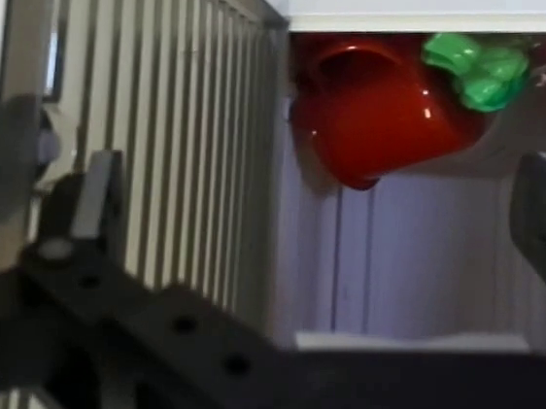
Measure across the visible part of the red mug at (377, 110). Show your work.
Physical size ≈ 9.4 cm
Edge pixels: (321, 164), (426, 65)
Size in the image = sqrt((426 - 321)^2 + (164 - 65)^2) = 144 px
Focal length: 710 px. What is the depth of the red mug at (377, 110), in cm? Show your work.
Distance = focal length * physical size / size in the image = 710 * 9.4 / 144 = 46.3 cm
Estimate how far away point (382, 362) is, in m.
0.093
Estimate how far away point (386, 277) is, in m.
0.560
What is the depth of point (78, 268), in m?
0.110
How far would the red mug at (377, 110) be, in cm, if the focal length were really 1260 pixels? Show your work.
Distance = focal length * physical size / size in the image = 1260 * 9.4 / 144 = 82.2 cm
